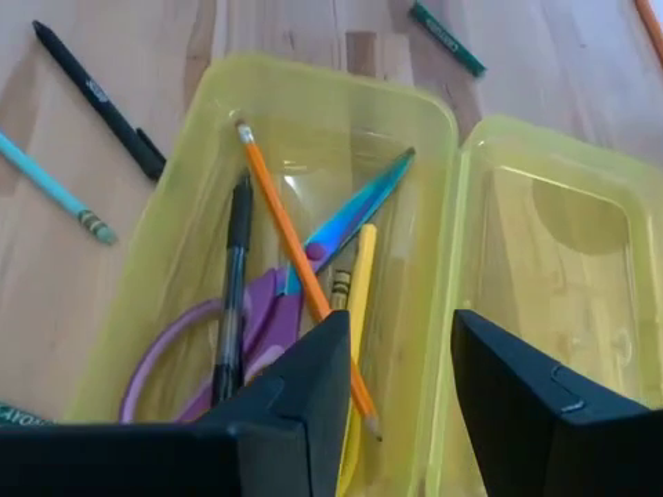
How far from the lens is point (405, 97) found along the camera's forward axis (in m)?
0.256

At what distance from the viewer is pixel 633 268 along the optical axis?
0.252m

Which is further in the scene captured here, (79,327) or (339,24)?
(339,24)

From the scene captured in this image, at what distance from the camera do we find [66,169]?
254mm

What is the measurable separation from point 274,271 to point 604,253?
0.192 meters

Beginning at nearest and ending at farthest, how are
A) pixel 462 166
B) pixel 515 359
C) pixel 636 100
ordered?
pixel 515 359
pixel 462 166
pixel 636 100

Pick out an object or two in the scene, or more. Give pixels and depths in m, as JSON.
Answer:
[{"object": "orange pencil", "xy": [303, 269], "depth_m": 0.226}, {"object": "yellow pencil", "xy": [354, 298], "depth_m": 0.230}, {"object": "black pen", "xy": [236, 282], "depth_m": 0.225}]

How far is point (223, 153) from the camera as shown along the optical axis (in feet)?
0.861

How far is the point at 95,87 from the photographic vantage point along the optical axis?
0.268m

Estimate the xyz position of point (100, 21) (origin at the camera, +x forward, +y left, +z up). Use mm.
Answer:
(296, 149, 146)

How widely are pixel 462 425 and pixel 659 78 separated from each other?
0.957 ft

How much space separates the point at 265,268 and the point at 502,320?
0.129 m

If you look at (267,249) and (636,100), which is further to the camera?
(636,100)

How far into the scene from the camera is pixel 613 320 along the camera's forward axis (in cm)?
23.9

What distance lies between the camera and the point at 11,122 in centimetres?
26.3

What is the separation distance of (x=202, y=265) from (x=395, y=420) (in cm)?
12.5

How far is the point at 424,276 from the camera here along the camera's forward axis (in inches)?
9.34

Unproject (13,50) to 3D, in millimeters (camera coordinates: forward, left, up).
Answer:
(282, 193, 120)
